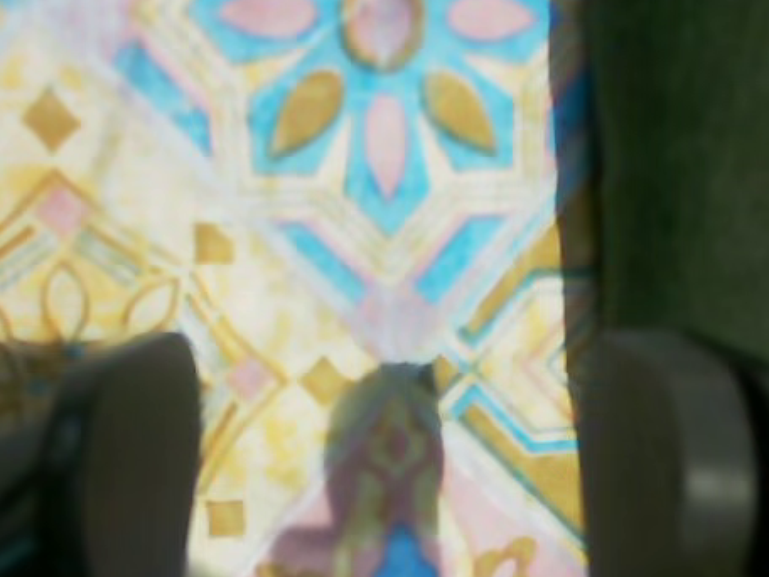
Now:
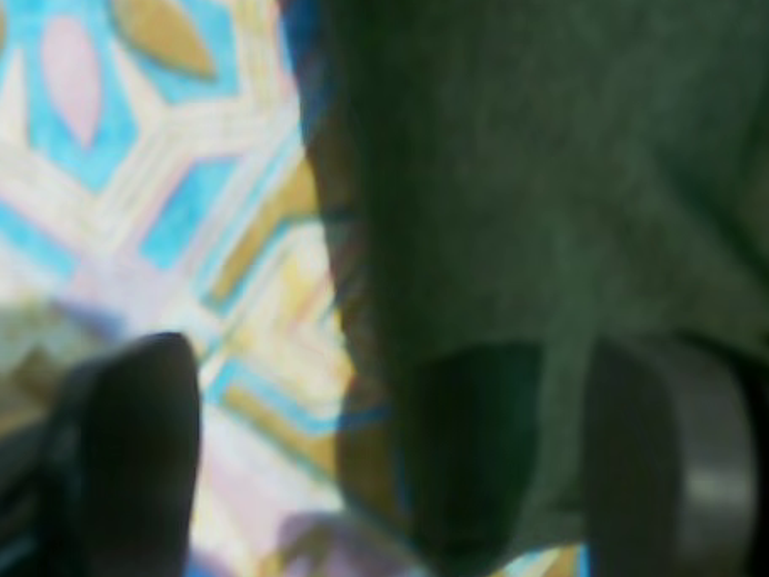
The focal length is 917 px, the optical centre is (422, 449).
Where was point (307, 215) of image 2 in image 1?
[551, 269]
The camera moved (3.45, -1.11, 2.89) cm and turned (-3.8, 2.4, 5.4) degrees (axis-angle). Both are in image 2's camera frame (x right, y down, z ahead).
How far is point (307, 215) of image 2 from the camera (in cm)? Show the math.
Same point in image 1: (551, 269)
Lens distortion: small
With the camera's turn undone = (551, 269) rotated by (3.8, -2.4, -5.4) degrees = (493, 196)
Disparity in x = 493 - 307 = 186 px
Pixels from centre = 493 - 422 = 71 px
Depth = (focal length * move right - pixels from centre * move ahead) / disparity = (917 * 3.45 - 71 * 2.89) / 186 = (3163.65 - 205.19) / 186 = 2958.46 / 186 = 15.9 cm
